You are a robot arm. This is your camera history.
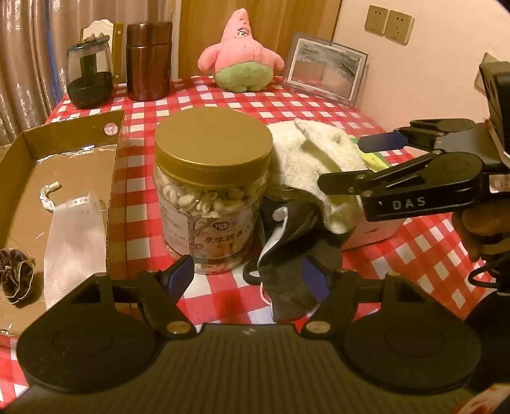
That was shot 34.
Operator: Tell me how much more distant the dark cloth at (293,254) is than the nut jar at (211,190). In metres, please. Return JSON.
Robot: {"value_m": 0.063}
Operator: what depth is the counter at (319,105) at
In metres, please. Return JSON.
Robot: {"value_m": 0.572}
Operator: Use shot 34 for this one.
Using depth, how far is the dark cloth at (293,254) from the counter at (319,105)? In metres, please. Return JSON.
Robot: {"value_m": 0.482}
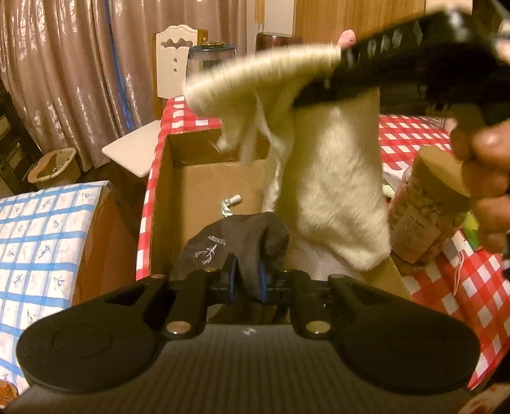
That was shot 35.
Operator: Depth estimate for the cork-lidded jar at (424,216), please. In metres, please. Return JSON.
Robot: {"value_m": 0.195}
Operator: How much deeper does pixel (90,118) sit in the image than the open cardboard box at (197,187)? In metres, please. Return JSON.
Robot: {"value_m": 0.976}
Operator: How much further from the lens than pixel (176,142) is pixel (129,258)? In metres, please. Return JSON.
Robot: {"value_m": 0.617}
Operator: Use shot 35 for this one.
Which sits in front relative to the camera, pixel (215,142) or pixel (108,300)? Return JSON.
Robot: {"value": "pixel (108,300)"}
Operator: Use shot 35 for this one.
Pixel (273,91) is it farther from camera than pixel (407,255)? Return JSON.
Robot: {"value": false}
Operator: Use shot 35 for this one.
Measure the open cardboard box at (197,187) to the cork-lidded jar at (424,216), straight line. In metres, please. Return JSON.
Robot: {"value_m": 0.295}
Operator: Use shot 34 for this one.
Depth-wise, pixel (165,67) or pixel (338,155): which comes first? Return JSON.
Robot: {"value": "pixel (338,155)"}
